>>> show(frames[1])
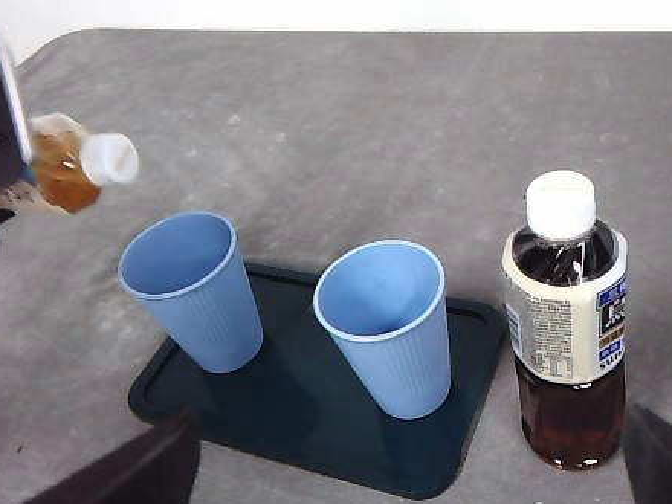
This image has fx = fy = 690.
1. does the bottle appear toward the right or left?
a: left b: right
b
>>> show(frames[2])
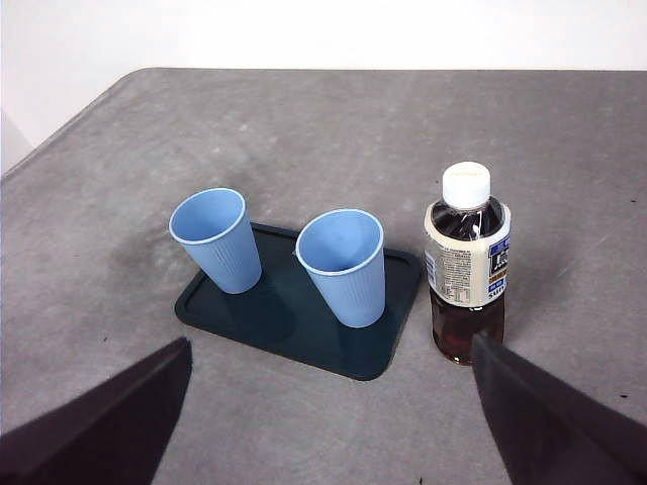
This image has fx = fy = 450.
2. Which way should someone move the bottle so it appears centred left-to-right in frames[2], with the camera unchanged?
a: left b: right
a
